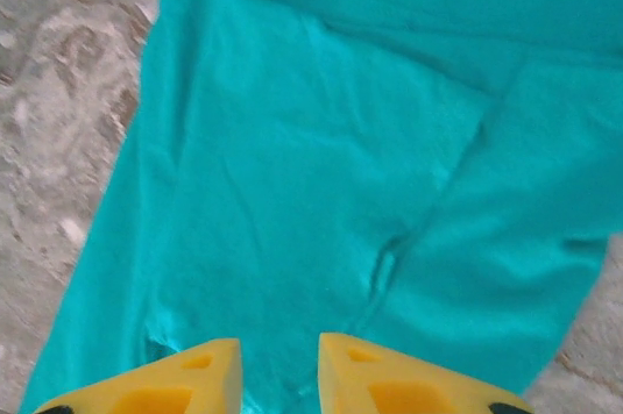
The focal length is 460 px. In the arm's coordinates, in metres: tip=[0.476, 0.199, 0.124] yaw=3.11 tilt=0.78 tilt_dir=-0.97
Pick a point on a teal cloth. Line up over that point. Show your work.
Teal cloth: pixel (375, 150)
Spot straight below the gripper: (408, 309)
Error right in the image ≈ -0.009 m
Error up in the image ≈ 0.065 m
Image right, in the arm's axes = (cos(yaw), sin(yaw)) = (cos(3.11), sin(3.11)) = (-1.000, 0.032)
Image up, in the arm's axes = (-sin(yaw), cos(yaw)) = (-0.032, -1.000)
Move = error right × image right + error up × image up = -0.009 × (-1.000, 0.032) + 0.065 × (-0.032, -1.000) = (0.007, -0.065) m
New position = tip + move = (0.476, 0.199) + (0.007, -0.065) = (0.483, 0.134) m
Length of the move = √(0.007² + (-0.065)²) = 0.065 m
Lined up before the move (within 0.02 m)? 0.065 ≥ 0.02, so no
